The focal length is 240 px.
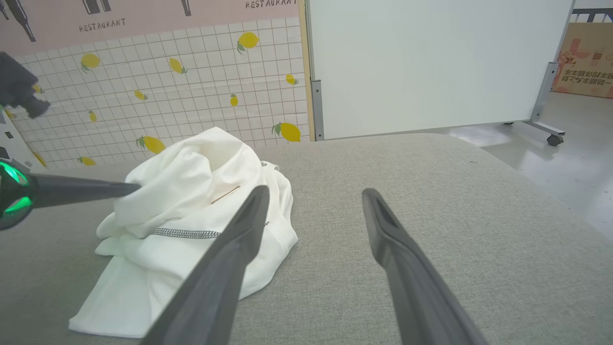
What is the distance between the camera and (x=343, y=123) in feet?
3.838

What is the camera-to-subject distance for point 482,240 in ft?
0.813

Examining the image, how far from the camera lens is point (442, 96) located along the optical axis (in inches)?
44.29

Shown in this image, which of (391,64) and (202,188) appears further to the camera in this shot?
(391,64)

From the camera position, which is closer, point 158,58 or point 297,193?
point 297,193

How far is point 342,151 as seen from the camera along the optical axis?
44.6 cm

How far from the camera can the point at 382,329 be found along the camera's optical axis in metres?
0.185

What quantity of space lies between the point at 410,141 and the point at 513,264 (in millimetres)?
293

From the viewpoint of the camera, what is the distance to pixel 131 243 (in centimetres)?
24.9

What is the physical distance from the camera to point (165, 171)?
23.2 cm

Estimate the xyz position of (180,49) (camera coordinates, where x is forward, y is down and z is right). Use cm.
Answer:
(82.1, -43.5, -44.7)

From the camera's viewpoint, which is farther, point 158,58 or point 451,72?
point 451,72

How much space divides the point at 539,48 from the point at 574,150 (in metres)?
0.501

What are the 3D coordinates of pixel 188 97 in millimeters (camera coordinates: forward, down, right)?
(906, -287, -457)

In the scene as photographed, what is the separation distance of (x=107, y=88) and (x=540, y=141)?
195.9cm

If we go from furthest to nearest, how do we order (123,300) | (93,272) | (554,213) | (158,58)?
1. (158,58)
2. (554,213)
3. (93,272)
4. (123,300)

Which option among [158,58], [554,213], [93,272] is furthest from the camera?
[158,58]

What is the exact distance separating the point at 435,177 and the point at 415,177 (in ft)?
0.098

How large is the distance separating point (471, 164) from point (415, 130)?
0.892 m

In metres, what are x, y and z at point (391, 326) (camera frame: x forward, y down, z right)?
(0.186, 0.123, 0.067)

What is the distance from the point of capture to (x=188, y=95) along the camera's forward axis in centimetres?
90.2

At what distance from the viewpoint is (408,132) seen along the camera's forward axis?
1.214 m

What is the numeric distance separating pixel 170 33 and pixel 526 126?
1.806m
